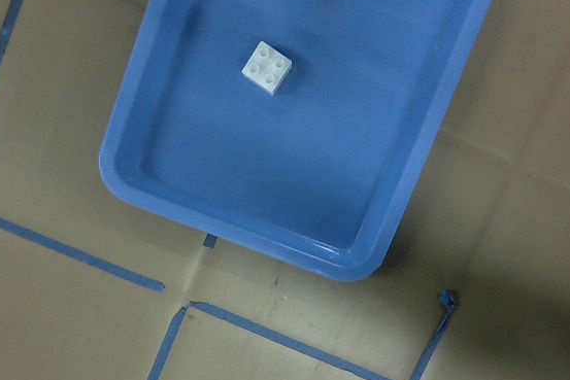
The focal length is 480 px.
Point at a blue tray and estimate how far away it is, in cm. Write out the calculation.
Location: (301, 174)
Edge pixels: (140, 30), (433, 138)
Size in the image = √((433 − 140)² + (138 − 30)²) = 312 px
Actual size ≈ 26.1 cm
Depth = focal length × actual size / size in the image = 480 × 26.1 / 312 = 40.2 cm
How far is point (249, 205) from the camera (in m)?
0.445
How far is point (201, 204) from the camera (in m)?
0.443
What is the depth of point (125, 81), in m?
0.401
